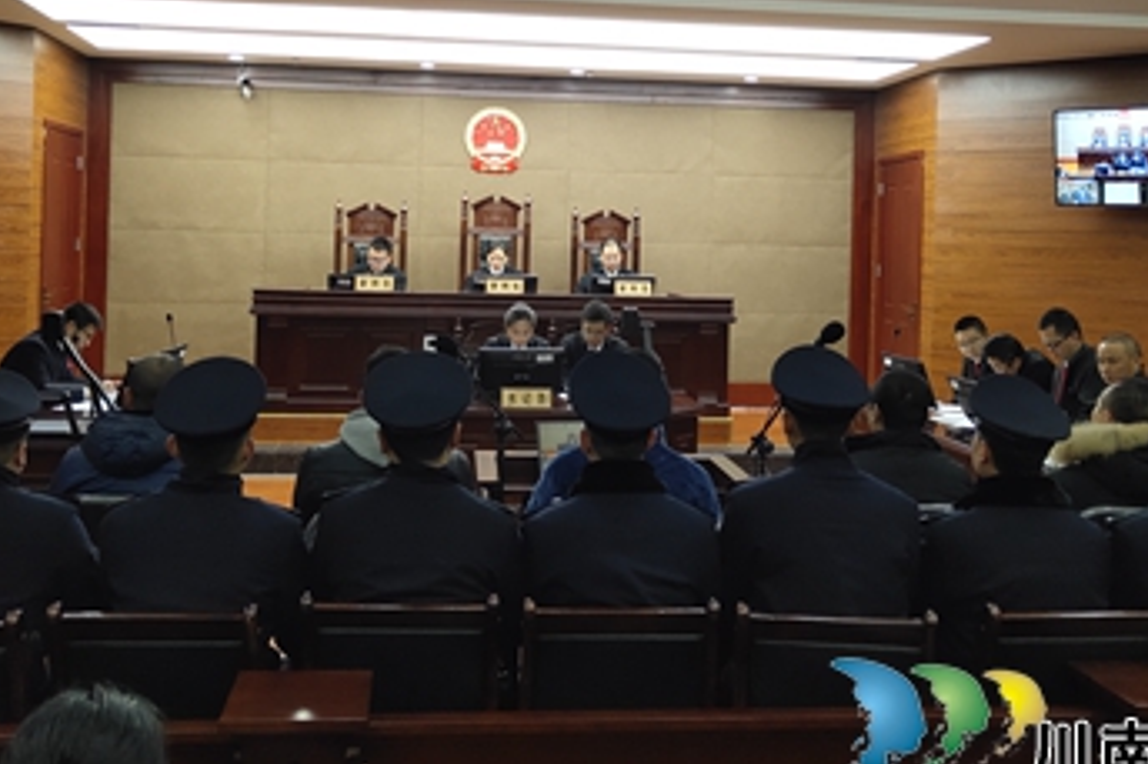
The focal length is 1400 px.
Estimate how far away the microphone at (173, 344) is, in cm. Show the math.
Edges: (172, 312), (170, 356)
True size parallel to the image plane: about 24.6 cm
Size in pixels = sqrt((172 - 170)^2 + (356 - 312)^2) = 44 px
Distance from the camera = focal length * true size / size in pixels = 1400 * 24.6 / 44 = 782.7 cm
